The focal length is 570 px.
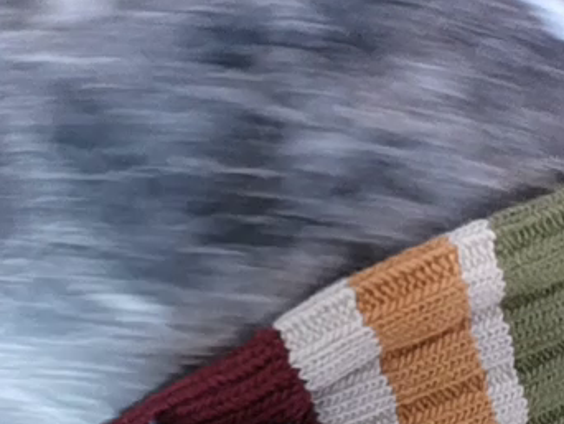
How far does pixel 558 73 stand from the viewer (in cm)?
8.8

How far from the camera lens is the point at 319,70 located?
0.086 meters

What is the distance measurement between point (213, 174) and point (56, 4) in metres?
0.039

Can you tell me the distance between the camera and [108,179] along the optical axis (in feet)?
0.280

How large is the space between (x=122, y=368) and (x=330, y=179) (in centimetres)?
4.5

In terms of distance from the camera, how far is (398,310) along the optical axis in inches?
3.42

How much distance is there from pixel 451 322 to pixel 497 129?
0.105 ft

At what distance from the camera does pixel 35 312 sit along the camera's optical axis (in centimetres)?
8.6

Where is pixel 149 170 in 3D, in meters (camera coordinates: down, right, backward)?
(-0.007, -0.020, -0.086)

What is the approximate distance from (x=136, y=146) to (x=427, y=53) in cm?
4.8

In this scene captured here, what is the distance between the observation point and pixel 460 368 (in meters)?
0.089

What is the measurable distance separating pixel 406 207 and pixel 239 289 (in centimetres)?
2.9

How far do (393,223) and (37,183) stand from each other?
0.187 feet

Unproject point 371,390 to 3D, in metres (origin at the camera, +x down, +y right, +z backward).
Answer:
(0.029, 0.015, -0.088)

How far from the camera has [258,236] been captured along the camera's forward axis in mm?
87

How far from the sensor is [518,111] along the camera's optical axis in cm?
8.8

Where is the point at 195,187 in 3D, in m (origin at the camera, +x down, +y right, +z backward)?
(-0.004, -0.013, -0.086)

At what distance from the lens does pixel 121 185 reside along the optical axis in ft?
0.280
